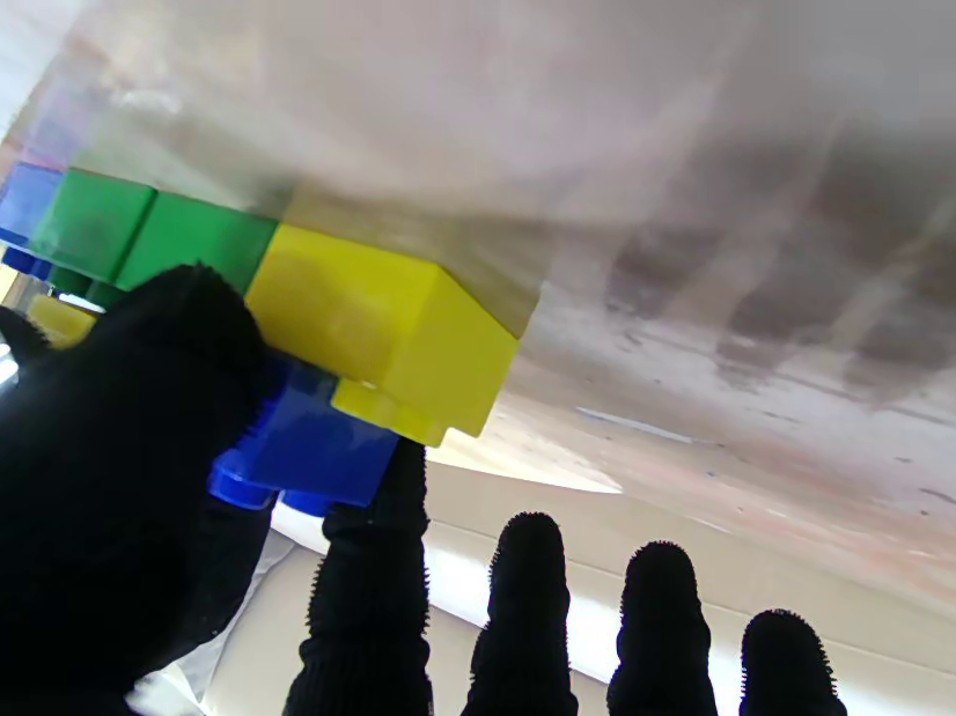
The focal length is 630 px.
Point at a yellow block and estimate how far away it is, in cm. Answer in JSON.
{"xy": [363, 308], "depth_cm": 8.4}
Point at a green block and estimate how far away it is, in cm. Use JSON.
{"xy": [193, 229], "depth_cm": 10.4}
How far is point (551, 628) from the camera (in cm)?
13.1
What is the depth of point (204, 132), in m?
0.07
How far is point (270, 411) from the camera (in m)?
0.09
